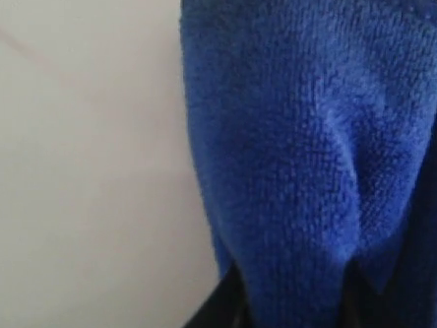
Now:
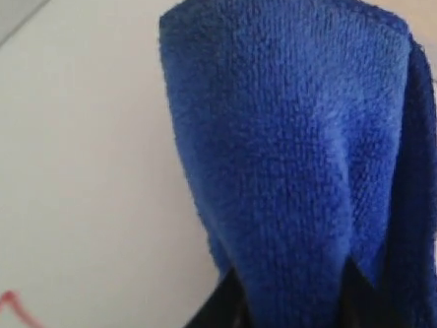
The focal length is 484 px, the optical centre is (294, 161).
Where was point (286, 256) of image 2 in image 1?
moved
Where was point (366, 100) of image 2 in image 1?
moved
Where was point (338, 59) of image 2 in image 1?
moved
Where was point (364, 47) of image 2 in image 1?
moved
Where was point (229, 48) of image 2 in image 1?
moved
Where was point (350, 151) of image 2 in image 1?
moved
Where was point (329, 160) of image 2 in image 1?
moved
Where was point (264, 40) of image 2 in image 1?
moved
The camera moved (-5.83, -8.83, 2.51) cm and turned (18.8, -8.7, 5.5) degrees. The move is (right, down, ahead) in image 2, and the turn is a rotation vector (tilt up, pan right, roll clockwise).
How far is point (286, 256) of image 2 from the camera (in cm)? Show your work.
Match in image 1: it moved, so can't triangulate
Depth: about 9.1 cm
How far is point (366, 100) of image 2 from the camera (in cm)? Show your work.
Match in image 1: it moved, so can't triangulate
Depth: about 10.5 cm
